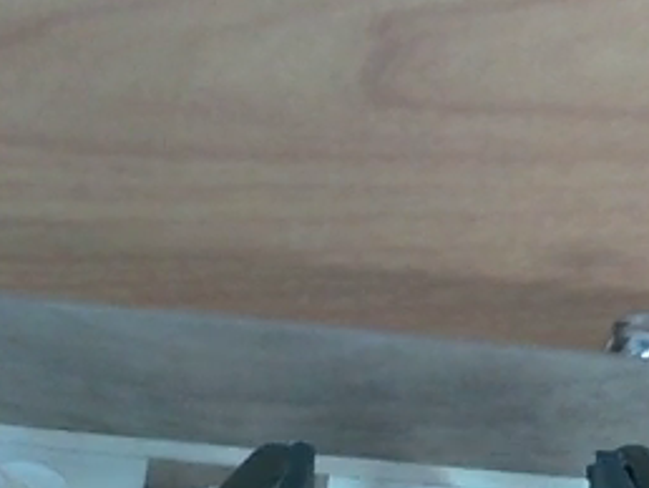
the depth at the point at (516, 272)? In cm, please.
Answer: I'd estimate 20.8 centimeters.
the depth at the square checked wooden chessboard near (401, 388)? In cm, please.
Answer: I'd estimate 17.7 centimeters.
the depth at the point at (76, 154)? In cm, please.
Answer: I'd estimate 21.7 centimeters.
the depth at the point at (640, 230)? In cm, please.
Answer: I'd estimate 21.1 centimeters.
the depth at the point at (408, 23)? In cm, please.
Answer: I'd estimate 22.5 centimeters.
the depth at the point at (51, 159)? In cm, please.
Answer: I'd estimate 21.7 centimeters.
